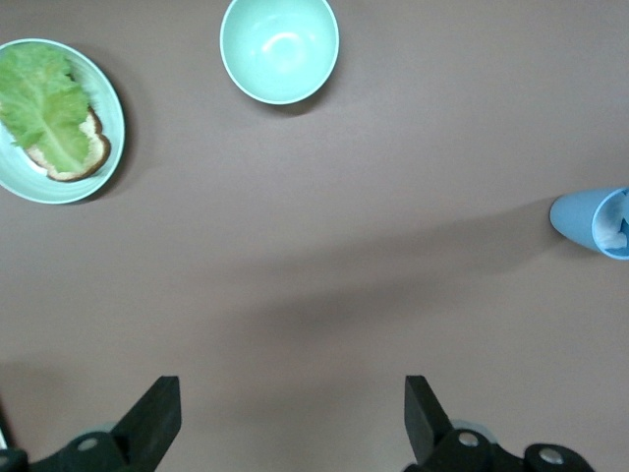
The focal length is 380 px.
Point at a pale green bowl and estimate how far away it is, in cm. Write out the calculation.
Pixel: (278, 43)
Edge pixels: (221, 52), (337, 52)
Size in the image = 337 − 221 = 116 px
Actual size ≈ 13.2 cm
Distance = focal length × actual size ÷ size in the image = 380 × 13.2 ÷ 116 = 43.2 cm
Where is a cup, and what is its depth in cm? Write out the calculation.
Pixel: (580, 213)
Edge pixels: (589, 190), (589, 248)
Size in the image = 248 − 190 = 58 px
Actual size ≈ 6.8 cm
Distance = focal length × actual size ÷ size in the image = 380 × 6.8 ÷ 58 = 44.6 cm
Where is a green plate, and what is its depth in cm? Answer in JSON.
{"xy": [23, 177], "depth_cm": 49.6}
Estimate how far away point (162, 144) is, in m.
0.494
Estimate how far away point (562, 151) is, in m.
0.486
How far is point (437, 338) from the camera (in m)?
0.536
